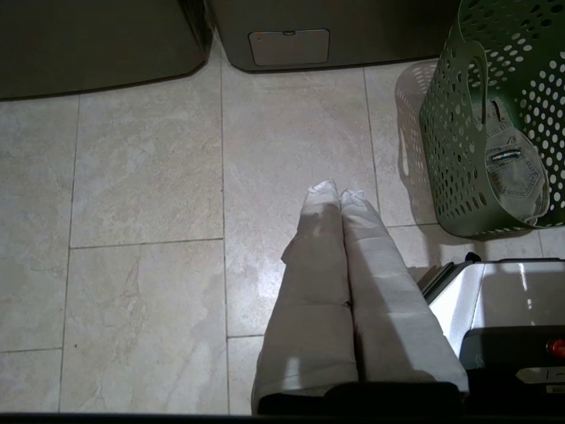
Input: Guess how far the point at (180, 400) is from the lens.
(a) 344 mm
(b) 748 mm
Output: (b)
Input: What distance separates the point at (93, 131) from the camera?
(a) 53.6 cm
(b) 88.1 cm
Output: (b)
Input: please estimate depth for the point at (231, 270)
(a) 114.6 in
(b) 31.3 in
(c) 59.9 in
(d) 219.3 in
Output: (b)
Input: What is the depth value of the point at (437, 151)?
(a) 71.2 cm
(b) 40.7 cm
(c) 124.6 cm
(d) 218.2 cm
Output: (a)
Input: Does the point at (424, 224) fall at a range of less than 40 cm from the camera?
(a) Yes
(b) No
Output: (b)
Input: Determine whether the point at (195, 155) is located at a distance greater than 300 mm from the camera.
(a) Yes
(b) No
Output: (a)
